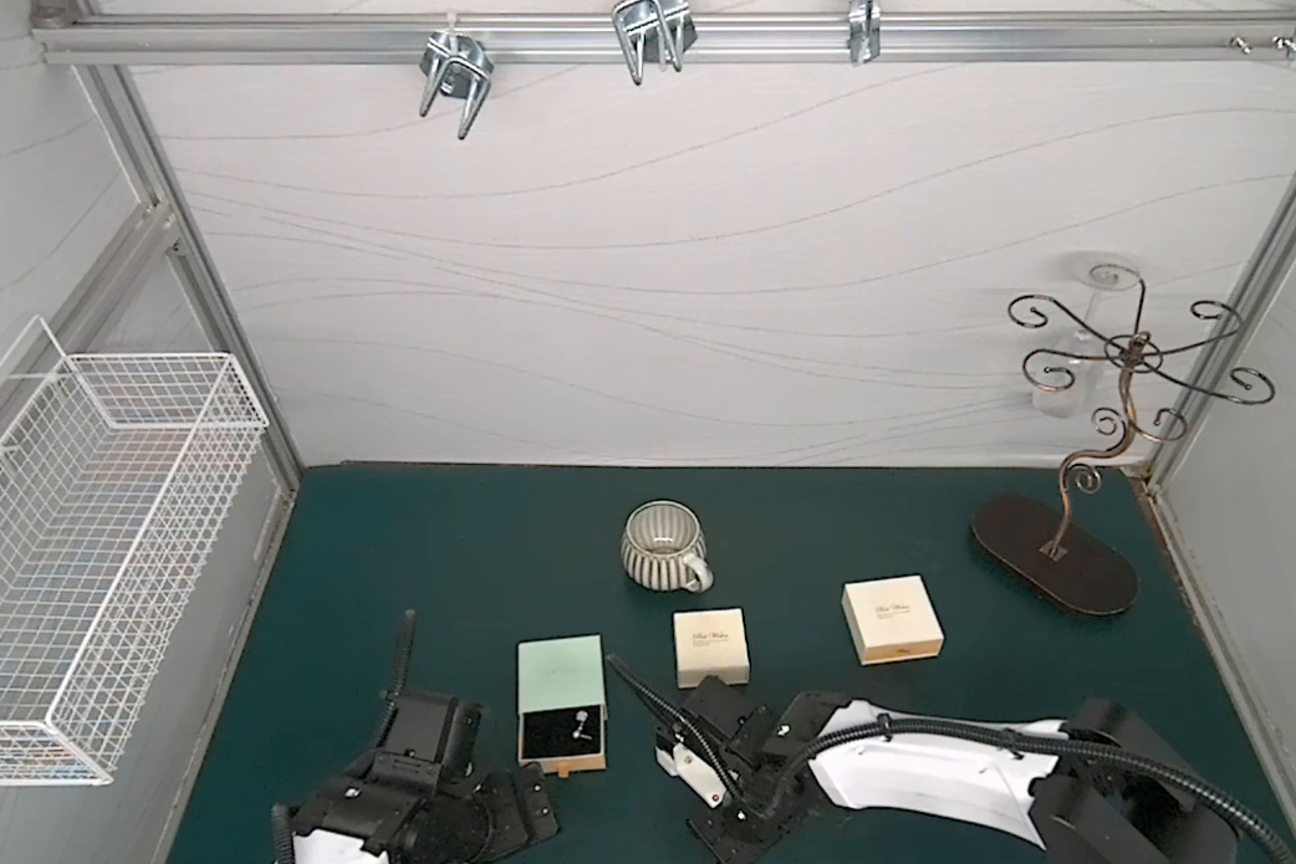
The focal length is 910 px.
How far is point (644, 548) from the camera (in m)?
1.070
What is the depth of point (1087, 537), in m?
1.168
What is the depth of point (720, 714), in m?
0.736
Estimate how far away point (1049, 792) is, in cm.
50.8
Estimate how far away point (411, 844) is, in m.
0.588
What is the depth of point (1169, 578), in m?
1.141
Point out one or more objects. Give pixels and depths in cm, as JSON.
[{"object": "grey ribbed ceramic cup", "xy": [657, 531], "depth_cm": 105.8}, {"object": "black metal jewelry stand", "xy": [1030, 540], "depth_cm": 113.6}]
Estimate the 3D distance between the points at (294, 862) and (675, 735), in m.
0.306
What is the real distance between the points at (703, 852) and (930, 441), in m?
0.652
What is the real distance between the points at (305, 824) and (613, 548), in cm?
57.6
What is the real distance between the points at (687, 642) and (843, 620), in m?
0.200
